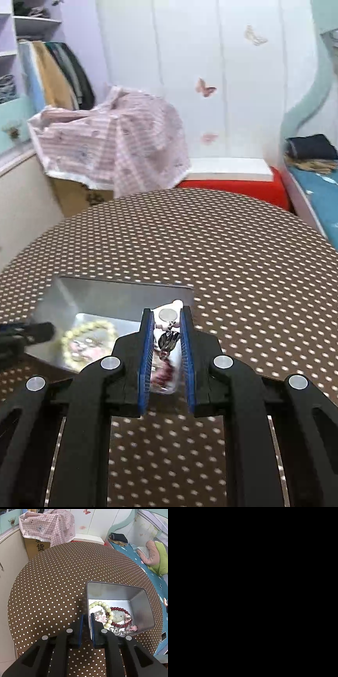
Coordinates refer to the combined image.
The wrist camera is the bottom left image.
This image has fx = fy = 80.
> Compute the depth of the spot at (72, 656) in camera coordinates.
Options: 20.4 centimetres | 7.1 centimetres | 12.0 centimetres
12.0 centimetres
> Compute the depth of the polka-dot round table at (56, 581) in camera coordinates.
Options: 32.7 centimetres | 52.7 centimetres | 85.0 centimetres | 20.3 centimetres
20.3 centimetres
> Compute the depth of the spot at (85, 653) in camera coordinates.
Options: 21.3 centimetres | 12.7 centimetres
12.7 centimetres
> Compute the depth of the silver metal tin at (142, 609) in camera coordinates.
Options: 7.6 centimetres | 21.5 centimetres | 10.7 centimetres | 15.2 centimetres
15.2 centimetres
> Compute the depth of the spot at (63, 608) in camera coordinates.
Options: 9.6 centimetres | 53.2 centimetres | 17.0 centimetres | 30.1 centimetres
17.0 centimetres
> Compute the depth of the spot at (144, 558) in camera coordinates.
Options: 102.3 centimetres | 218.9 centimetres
102.3 centimetres
